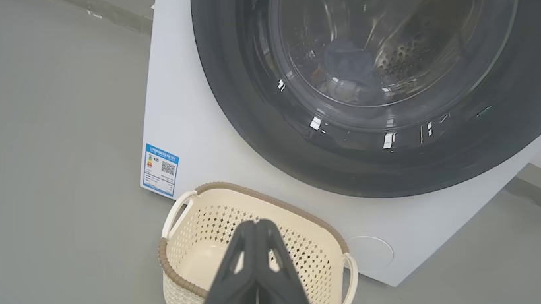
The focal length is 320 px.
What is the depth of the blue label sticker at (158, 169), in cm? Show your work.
Actual size ≈ 6.6 cm
Opposite edges: (143, 167), (176, 173)
Size in pixels = √((176 − 143)² + (173 − 167)²) = 34 px
Depth = focal length × actual size ÷ size in pixels = 320 × 6.6 ÷ 34 = 62.1 cm
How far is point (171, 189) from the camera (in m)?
0.63
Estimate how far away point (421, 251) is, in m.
0.58
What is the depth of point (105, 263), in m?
0.52
